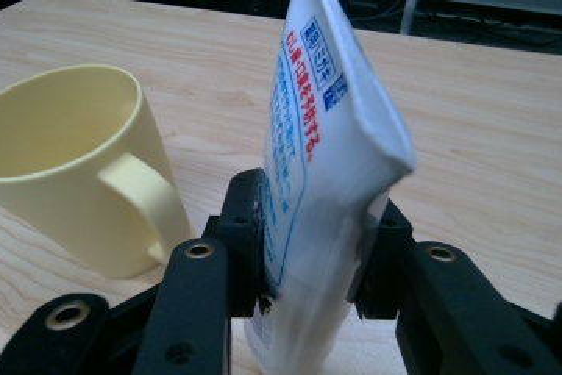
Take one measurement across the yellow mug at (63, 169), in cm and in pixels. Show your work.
Physical span ≈ 11.5 cm
Edges: (28, 80), (105, 275)
Span in the image = √((105 − 28)² + (275 − 80)²) = 210 px
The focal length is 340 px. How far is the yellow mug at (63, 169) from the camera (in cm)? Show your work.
Distance = focal length × physical span / span in the image = 340 × 11.5 / 210 = 18.6 cm
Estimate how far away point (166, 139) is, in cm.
29.4
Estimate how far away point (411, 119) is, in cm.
28.6
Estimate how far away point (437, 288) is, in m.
0.062
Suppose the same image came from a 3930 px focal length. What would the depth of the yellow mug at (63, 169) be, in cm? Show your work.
Distance = focal length × physical span / span in the image = 3930 × 11.5 / 210 = 215.2 cm
